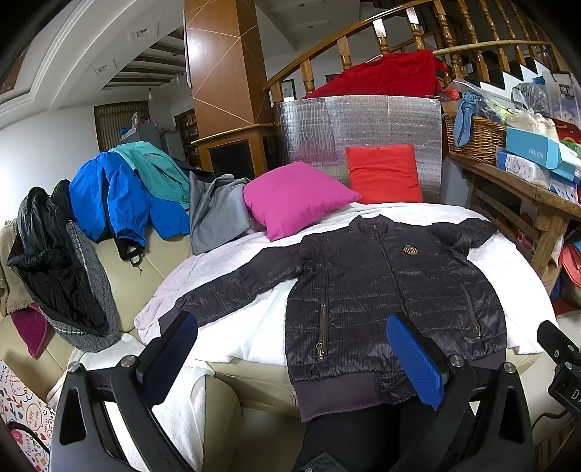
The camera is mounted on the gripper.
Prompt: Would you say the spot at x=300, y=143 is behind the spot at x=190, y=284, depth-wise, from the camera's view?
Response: Yes.

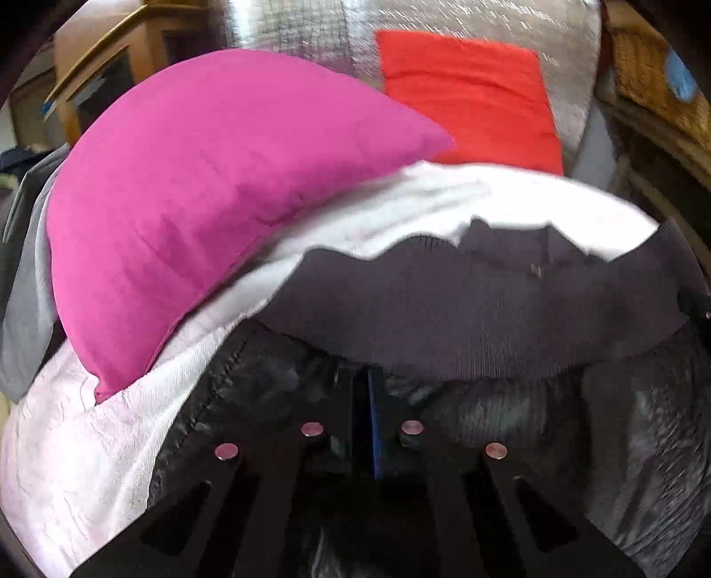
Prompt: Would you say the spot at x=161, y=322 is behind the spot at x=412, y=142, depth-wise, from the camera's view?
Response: No.

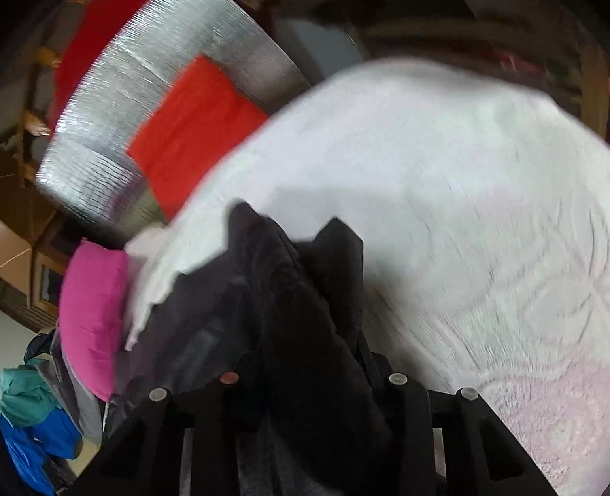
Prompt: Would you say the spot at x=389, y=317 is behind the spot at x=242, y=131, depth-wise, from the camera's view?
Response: No.

